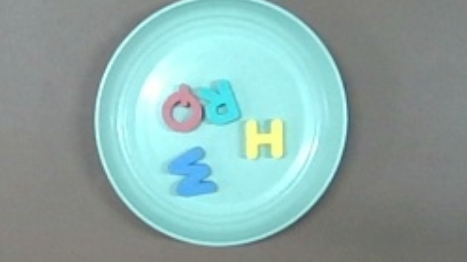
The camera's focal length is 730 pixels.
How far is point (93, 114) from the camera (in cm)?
61.4
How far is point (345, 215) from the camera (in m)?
0.609
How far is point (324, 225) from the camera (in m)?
0.611
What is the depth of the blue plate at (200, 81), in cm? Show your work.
Real size ~ 19.9 cm
Edge pixels: (95, 120), (345, 120)
Size in pixels = 345 - 95 = 250 px
Depth = focal length * real size / size in pixels = 730 * 19.9 / 250 = 58.1 cm
